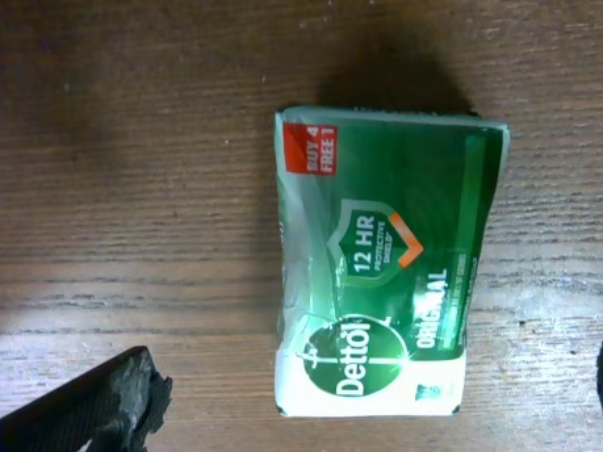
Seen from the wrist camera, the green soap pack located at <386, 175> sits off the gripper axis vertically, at 4cm up.
